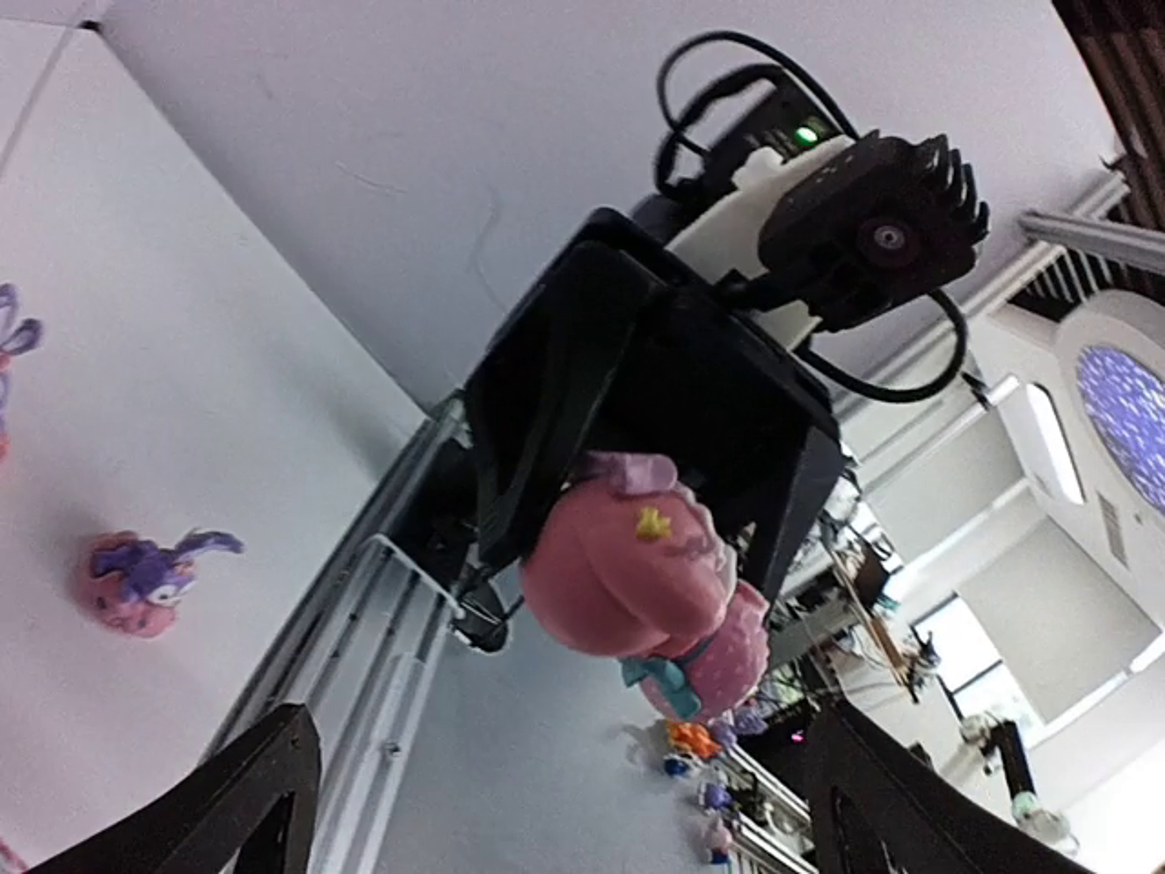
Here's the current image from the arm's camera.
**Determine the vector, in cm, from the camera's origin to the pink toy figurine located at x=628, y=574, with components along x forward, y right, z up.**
(10.2, 1.1, -2.5)

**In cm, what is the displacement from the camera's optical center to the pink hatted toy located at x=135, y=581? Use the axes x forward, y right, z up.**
(25.1, -21.4, -7.7)

